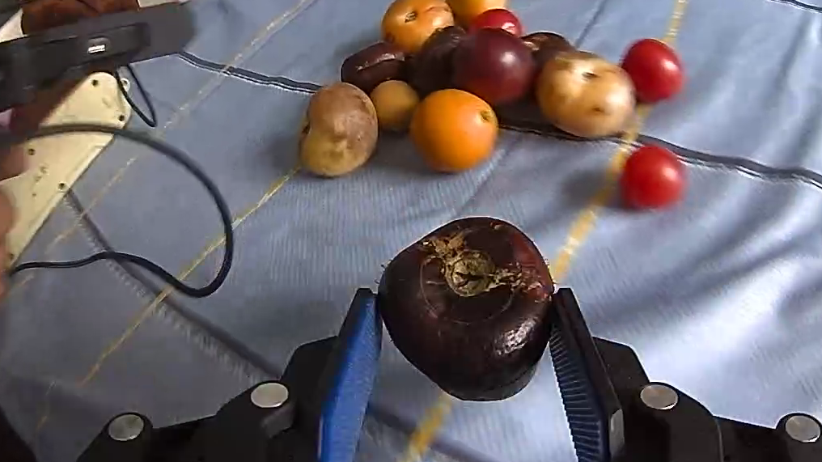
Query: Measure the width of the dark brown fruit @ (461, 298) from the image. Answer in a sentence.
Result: In reality, the dark brown fruit @ (461, 298) is 1.6in wide.
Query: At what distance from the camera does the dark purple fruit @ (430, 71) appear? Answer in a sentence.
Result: The z-distance from the camera to the dark purple fruit @ (430, 71) is 9.7in.
